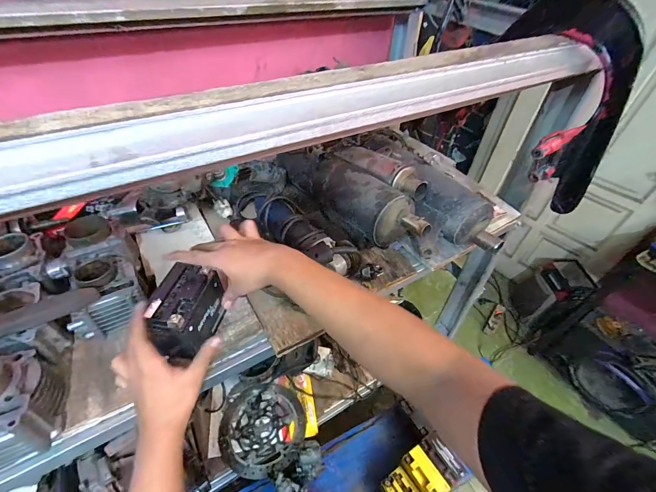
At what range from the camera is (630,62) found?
43.9cm

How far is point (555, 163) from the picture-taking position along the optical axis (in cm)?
52.6

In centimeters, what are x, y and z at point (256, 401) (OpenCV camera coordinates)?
(-22.4, 48.5, 98.5)

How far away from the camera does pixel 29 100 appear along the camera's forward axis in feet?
2.336

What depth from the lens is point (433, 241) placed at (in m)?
0.655

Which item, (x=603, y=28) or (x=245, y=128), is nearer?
(x=245, y=128)

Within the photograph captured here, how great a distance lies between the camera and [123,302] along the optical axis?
19.59 inches

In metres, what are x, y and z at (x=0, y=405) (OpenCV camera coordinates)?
(-0.389, 0.190, 0.376)

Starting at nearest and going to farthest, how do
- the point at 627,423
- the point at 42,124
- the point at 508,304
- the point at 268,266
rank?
the point at 42,124 < the point at 268,266 < the point at 627,423 < the point at 508,304

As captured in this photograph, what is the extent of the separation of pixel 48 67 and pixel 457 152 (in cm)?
189.1

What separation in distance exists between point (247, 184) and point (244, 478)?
0.784 meters

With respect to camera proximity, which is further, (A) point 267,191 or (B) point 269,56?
(B) point 269,56

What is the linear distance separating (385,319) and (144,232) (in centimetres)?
59.2

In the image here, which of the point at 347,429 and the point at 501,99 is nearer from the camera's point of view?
the point at 347,429

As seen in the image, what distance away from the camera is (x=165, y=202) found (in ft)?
2.291

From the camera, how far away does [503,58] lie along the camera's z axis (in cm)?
41.2

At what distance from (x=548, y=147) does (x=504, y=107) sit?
1323mm

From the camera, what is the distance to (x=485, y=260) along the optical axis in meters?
0.919

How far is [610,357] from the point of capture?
130.3 cm

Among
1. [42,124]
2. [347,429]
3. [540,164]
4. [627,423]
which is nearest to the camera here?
[42,124]

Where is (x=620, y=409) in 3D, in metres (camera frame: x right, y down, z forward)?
(1.255, 0.703, 1.344)

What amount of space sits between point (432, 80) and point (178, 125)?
0.270 meters

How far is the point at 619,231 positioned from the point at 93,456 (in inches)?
79.63
